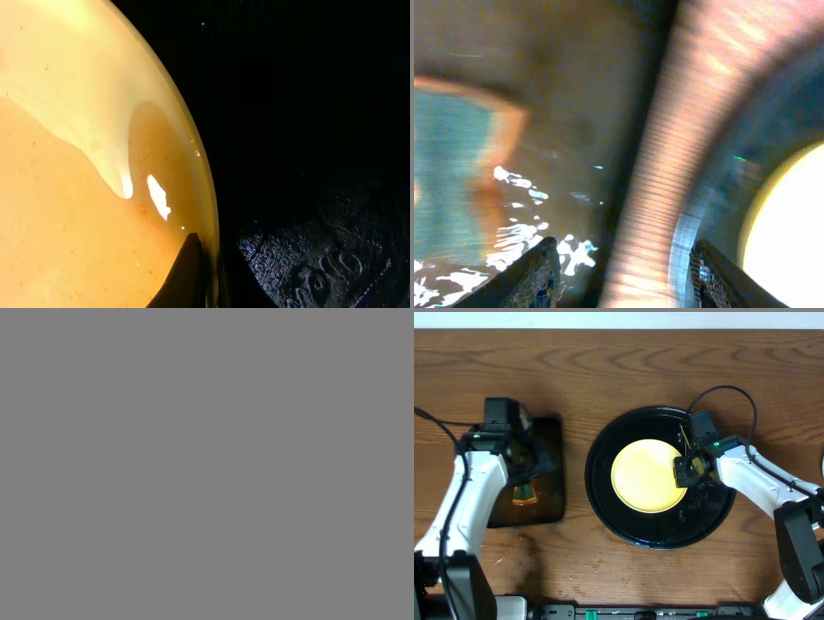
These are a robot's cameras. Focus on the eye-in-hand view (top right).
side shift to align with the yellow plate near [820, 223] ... 18.0 centimeters to the right
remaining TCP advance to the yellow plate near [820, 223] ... 12.9 centimeters
